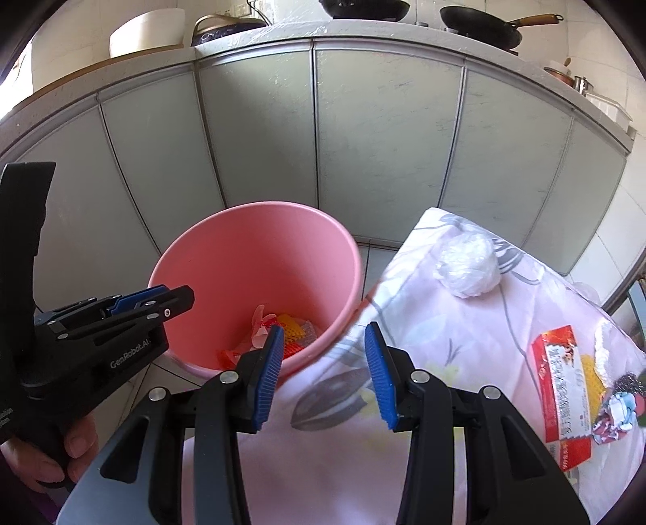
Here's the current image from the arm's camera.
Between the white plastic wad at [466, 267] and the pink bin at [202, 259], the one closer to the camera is the white plastic wad.
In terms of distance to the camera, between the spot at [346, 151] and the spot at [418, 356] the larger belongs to the spot at [346, 151].
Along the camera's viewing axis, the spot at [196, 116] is 60cm out.
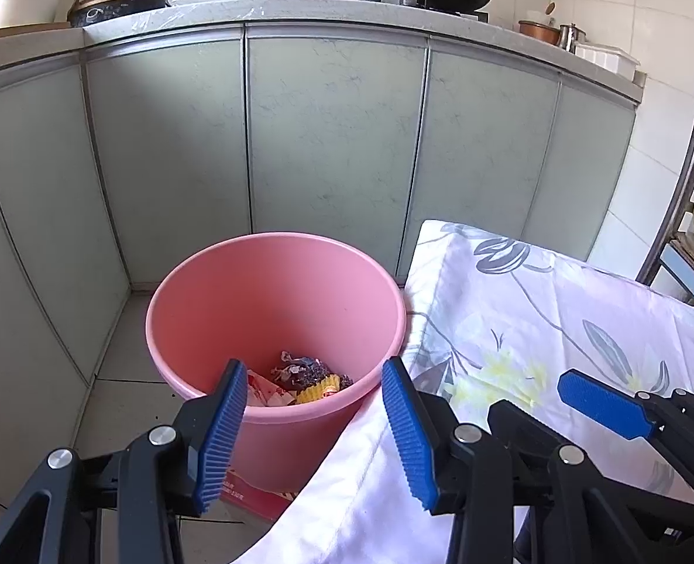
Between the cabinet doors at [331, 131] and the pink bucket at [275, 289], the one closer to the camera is the pink bucket.
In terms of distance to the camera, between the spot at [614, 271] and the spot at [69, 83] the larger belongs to the spot at [614, 271].
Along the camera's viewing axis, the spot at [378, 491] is 18cm out.
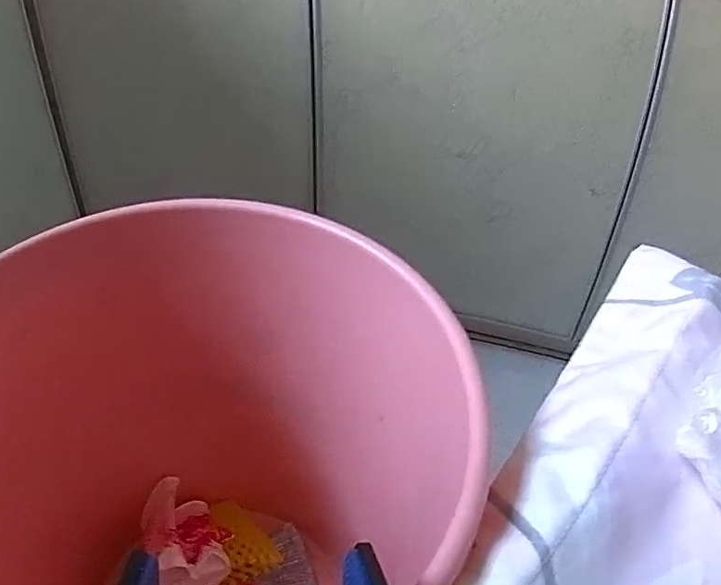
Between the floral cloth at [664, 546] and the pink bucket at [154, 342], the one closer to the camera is the floral cloth.
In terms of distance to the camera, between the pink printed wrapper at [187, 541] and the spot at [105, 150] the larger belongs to the spot at [105, 150].
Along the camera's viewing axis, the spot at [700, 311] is 21cm out.
